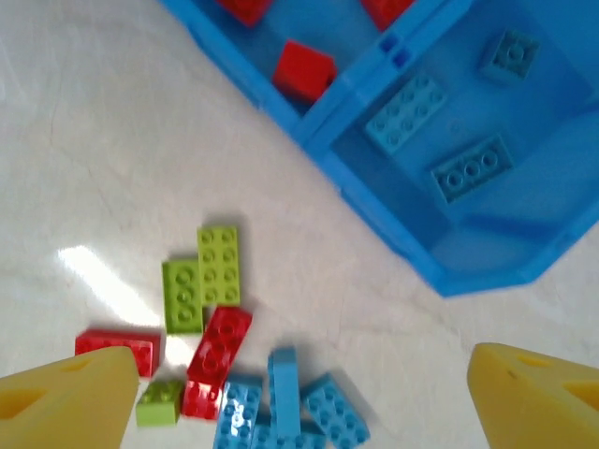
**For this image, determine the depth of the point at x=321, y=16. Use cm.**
About 30.0 centimetres.

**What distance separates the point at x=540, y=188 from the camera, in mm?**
Looks like 265 millimetres.

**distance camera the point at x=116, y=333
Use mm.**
311 millimetres or so.

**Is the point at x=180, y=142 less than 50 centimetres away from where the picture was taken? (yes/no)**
yes

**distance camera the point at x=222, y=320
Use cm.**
It's about 30.1 centimetres away.

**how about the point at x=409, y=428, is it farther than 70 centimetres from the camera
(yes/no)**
no

